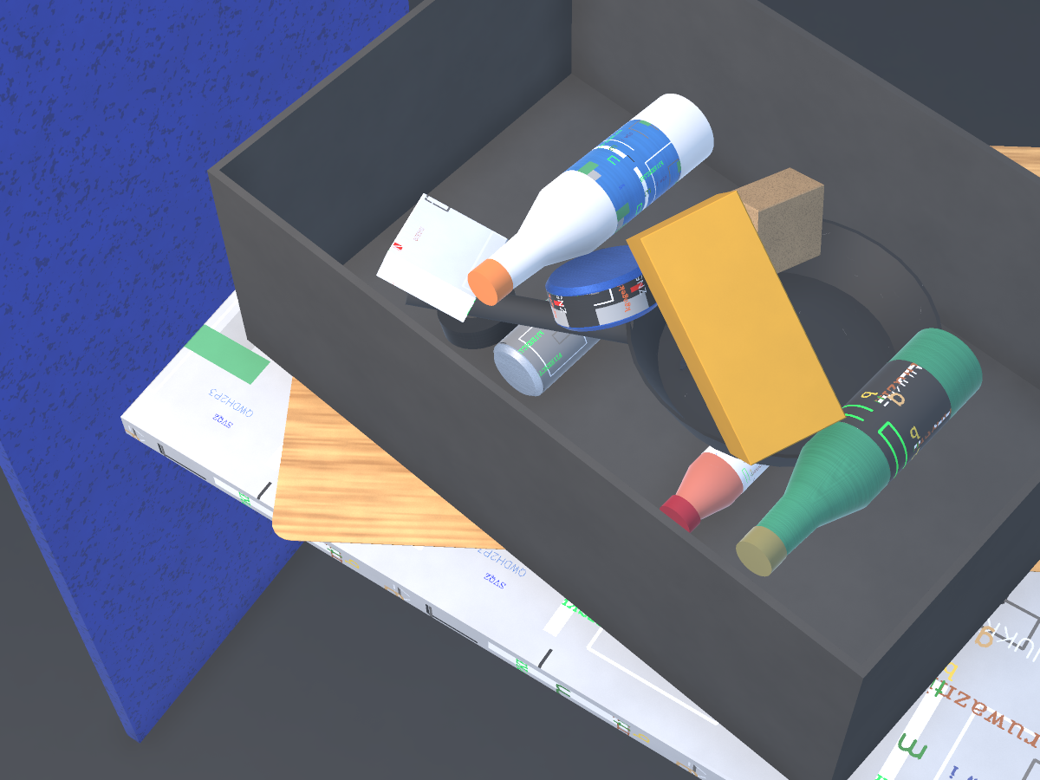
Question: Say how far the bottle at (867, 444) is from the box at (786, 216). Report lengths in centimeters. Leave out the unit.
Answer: 23

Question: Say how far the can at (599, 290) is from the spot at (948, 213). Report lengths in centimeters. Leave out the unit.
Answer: 30

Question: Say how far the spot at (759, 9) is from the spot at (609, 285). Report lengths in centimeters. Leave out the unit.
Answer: 27

